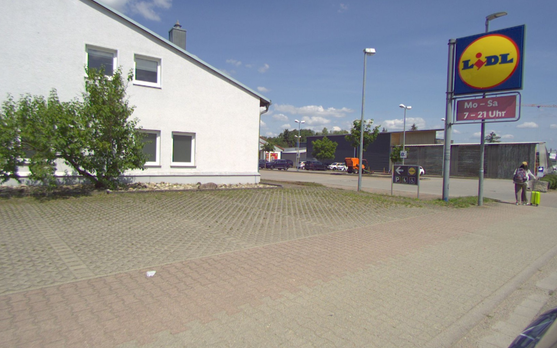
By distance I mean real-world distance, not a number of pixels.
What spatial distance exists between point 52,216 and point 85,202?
5.57ft

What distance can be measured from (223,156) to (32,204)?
8099 mm

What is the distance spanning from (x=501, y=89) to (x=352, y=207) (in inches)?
264

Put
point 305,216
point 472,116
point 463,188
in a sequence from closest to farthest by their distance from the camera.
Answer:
point 305,216
point 472,116
point 463,188

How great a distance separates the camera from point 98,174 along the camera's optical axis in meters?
9.78

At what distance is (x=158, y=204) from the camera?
8.52m

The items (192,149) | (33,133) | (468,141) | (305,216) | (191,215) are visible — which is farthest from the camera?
(468,141)

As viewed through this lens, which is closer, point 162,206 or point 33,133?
point 162,206

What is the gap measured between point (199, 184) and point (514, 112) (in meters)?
11.2

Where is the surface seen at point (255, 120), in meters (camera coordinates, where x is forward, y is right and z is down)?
(15.80, -1.09, -2.41)

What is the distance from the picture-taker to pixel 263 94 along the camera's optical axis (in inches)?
626

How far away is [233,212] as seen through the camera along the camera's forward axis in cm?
802

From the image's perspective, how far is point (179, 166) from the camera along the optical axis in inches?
539

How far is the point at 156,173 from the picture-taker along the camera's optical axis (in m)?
13.0

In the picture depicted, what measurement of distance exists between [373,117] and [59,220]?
107 feet

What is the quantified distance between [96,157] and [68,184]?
124cm

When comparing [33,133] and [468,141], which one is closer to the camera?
[33,133]

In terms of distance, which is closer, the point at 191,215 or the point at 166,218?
the point at 166,218

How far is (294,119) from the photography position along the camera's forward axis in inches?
1691

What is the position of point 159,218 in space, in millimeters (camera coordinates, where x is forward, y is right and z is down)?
(6933, -2466, 898)

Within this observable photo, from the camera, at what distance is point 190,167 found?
14.0m

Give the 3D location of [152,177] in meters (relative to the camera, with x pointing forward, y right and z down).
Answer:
(12.93, -4.92, 0.14)

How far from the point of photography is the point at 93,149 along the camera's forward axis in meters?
9.76
